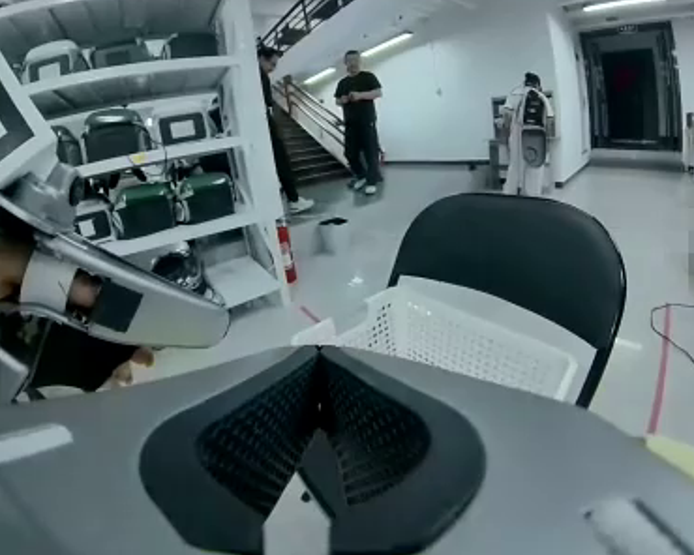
the spot at pixel (331, 263) camera distance (m): 2.23
the spot at pixel (289, 304) z-depth (m): 1.75
which nearer the spot at pixel (466, 342) or the spot at pixel (329, 149): spot at pixel (466, 342)
the spot at pixel (263, 340) distance from lens (m): 1.47
nearer item, the spot at pixel (282, 325) vs the spot at pixel (548, 42): spot at pixel (282, 325)
